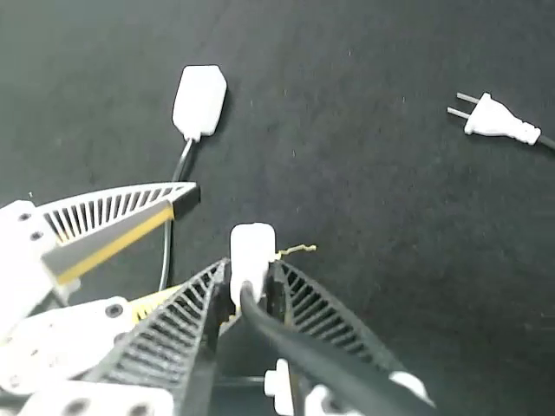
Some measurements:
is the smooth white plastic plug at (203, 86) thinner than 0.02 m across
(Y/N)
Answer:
N
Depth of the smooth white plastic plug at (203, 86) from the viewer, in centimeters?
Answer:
around 28.2 cm
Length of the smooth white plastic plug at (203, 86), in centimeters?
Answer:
around 5.4 cm
